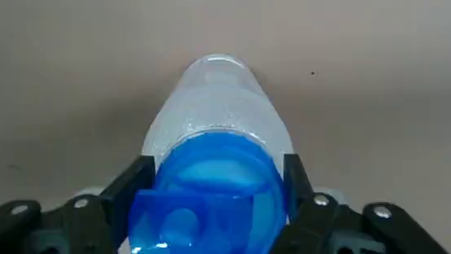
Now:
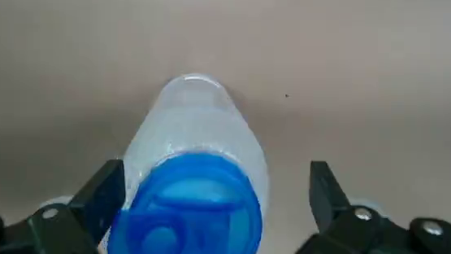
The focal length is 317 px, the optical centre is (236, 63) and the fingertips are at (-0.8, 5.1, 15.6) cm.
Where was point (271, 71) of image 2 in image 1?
[294, 49]
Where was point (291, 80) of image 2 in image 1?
[314, 58]
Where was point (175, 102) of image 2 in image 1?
[197, 81]
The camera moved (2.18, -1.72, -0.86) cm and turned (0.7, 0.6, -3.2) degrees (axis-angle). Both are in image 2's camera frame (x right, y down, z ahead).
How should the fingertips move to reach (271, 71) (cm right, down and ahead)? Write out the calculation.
Match in image 1: (294, 49)
Lens distortion: small
Without the rotation = (294, 49) rotated by (-0.7, -0.6, 3.2) degrees = (291, 56)
Disparity in x = 291 − 271 = 20 px
Pixels from centre = 291 − 236 = 55 px
Depth = (focal length × move right − pixels from centre × move ahead) ÷ disparity = (317 × 2.18 − 55 × (-0.86)) ÷ 20 = (691.06 − (-47.3)) ÷ 20 = 738.36 ÷ 20 = 36.9 cm
Right of the camera = (x − centre x) × depth ÷ focal length = (271 − 236) × 36.9 ÷ 317 = 4.1 cm
Down from the camera = (y − centre y) × depth ÷ focal length = (71 − 63) × 36.9 ÷ 317 = 0.9 cm
From the fingertips = (right, down, depth) − fingertips = (4.1, 0.9, 36.9) − (-0.8, 5.1, 15.6) = (4.9, -4.2, 21.3) cm
Between the fingers? no
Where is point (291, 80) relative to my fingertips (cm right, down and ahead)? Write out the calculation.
Match in image 1: (314, 58)
Lens distortion: small
Without the rotation = (314, 58) rotated by (-0.7, -0.6, 3.2) degrees = (311, 66)
Disparity in x = 311 − 291 = 20 px
Pixels from centre = 311 − 236 = 75 px
Depth = (focal length × move right − pixels from centre × move ahead) ÷ disparity = (317 × 2.18 − 75 × (-0.86)) ÷ 20 = (691.06 − (-64.5)) ÷ 20 = 755.56 ÷ 20 = 37.8 cm
Right of the camera = (x − centre x) × depth ÷ focal length = (291 − 236) × 37.8 ÷ 317 = 6.6 cm
Down from the camera = (y − centre y) × depth ÷ focal length = (80 − 63) × 37.8 ÷ 317 = 2.0 cm
From the fingertips = (right, down, depth) − fingertips = (6.6, 2.0, 37.8) − (-0.8, 5.1, 15.6) = (7.4, -3.1, 22.2) cm
Between the fingers? no
